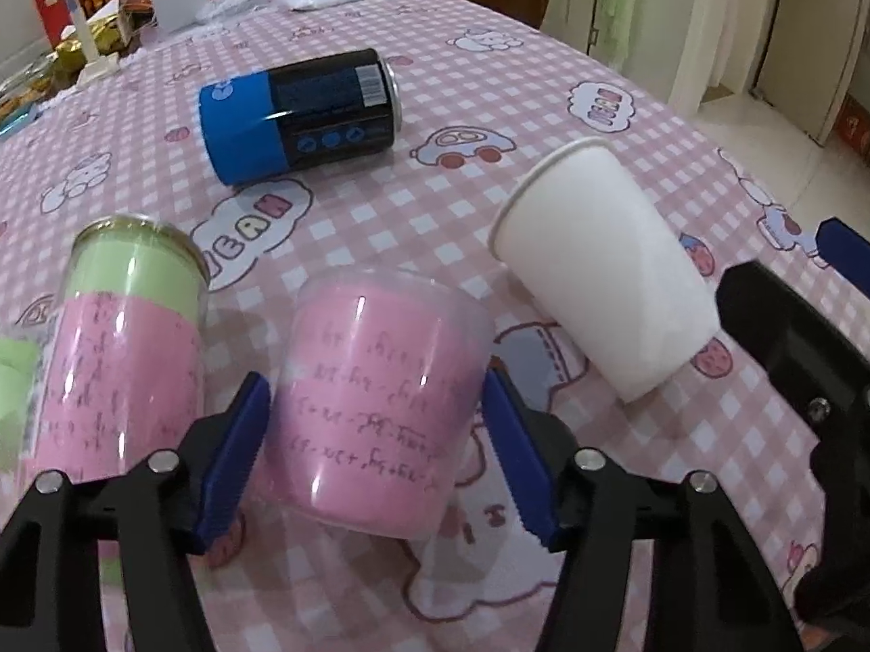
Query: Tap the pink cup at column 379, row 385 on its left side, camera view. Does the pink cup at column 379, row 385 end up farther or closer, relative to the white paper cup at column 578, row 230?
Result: closer
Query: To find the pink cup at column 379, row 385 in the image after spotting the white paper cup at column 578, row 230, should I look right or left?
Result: left
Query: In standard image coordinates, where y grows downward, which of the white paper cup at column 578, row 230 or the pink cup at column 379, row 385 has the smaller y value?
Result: the white paper cup
